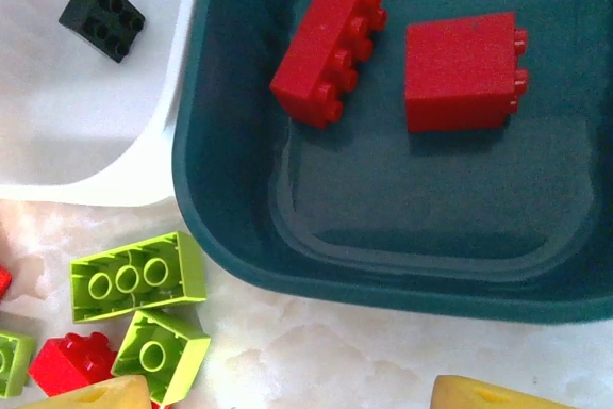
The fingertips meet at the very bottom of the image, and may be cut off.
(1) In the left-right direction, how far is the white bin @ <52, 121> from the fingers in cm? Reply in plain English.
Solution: For the fingers to line up with the white bin @ <52, 121>, the hand should shift 14.4 cm left.
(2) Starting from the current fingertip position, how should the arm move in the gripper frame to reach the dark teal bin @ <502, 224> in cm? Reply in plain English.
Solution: Relative to the jaws and in their own frame, the dark teal bin @ <502, 224> is 8.6 cm right, 0.5 cm up and 8.5 cm forward.
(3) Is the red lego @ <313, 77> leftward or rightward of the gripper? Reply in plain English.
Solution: In this image, the red lego @ <313, 77> sits on the gripper's right.
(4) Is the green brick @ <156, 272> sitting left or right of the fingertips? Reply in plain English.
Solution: The side of the gripper that the green brick @ <156, 272> is on is the left.
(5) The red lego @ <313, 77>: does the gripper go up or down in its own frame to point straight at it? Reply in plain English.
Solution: In the gripper frame, pointing straight at the red lego @ <313, 77> requires the gripper to move up.
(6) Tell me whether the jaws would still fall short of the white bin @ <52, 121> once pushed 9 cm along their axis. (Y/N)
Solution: Y.
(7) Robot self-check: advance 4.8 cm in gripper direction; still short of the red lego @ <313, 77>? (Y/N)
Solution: Y.
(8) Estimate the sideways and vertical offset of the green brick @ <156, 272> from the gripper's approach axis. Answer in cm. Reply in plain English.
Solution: Aligning the claw with the green brick @ <156, 272> in the gripper's frame takes 6.3 cm left and 2.8 cm down.
